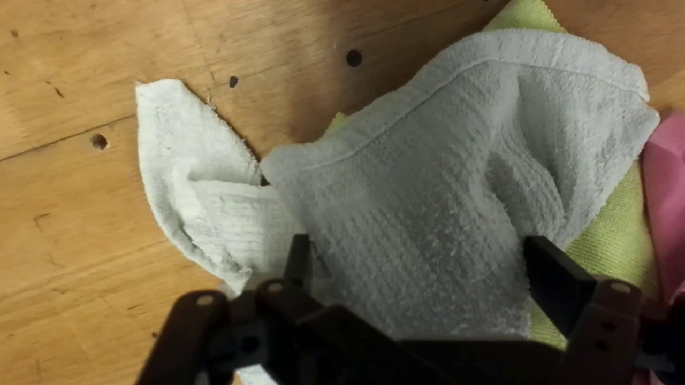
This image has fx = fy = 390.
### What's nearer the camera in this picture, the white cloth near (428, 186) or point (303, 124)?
The white cloth near (428, 186)

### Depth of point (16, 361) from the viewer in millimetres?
284 mm

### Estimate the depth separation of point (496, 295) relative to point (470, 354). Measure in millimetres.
52 mm

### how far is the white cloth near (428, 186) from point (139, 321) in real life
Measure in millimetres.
231 mm

